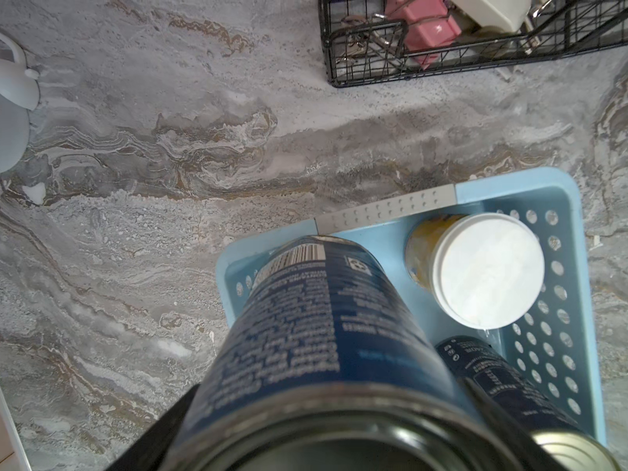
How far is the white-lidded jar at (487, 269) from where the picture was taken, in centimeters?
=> 14.5 centimeters
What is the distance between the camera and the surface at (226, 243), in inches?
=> 9.5 inches
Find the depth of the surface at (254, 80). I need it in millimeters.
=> 222 millimeters
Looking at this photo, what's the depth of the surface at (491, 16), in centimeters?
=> 16.9 centimeters
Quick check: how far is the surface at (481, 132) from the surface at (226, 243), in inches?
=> 9.1 inches
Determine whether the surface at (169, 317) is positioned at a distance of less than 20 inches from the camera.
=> Yes
